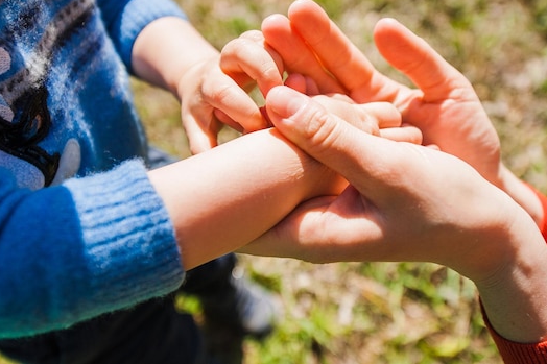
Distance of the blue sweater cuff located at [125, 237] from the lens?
approximately 42 centimeters
